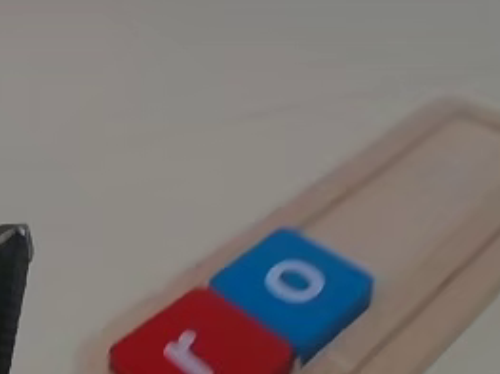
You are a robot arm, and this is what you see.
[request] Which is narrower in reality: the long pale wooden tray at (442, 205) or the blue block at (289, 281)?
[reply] the blue block
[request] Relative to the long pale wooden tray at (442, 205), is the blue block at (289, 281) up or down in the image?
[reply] down
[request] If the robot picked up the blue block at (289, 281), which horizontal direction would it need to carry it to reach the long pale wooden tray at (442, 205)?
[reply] right
